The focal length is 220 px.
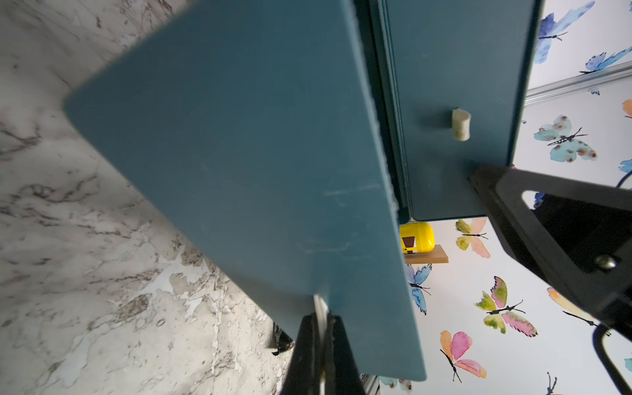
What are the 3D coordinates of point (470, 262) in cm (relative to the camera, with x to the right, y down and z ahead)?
(44.7, 16.8, 65.1)

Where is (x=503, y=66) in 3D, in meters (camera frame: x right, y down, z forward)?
(0.105, -0.073, 0.126)

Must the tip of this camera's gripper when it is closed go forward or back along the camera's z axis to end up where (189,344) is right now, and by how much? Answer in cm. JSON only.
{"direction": "forward", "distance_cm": 5.7}

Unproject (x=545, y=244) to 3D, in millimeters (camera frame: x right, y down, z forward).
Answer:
(125, 22, 122)

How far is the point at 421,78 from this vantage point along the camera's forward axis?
0.138 meters

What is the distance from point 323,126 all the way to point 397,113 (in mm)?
127

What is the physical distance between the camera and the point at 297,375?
0.066 meters

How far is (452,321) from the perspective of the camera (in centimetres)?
62.4

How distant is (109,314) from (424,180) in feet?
0.731

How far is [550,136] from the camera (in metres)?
0.686

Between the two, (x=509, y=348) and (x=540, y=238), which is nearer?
(x=540, y=238)

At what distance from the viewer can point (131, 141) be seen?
0.057 m

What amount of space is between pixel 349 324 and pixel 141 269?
4.92 inches

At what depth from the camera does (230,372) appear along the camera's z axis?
181 mm

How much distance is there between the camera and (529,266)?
0.141 metres

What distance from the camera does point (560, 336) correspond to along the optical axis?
1.730 ft

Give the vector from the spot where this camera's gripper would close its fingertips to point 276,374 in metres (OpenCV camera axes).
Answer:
(-0.045, 0.120, 0.139)

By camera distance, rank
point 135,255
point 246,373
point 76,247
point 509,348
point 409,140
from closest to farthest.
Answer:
point 76,247 < point 135,255 < point 409,140 < point 246,373 < point 509,348

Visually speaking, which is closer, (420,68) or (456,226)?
(420,68)

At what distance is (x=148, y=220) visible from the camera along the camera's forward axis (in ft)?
0.455

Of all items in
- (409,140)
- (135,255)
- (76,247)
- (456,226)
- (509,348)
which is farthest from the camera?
(456,226)

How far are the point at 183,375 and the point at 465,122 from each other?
0.235 metres

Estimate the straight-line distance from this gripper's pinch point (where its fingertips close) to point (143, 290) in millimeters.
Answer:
111

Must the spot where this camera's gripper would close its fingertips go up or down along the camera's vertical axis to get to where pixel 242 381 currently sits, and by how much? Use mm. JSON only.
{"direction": "down", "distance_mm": 96}

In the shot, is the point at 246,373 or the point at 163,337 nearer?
the point at 163,337

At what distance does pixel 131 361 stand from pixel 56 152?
0.108 metres

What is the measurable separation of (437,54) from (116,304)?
0.222 metres
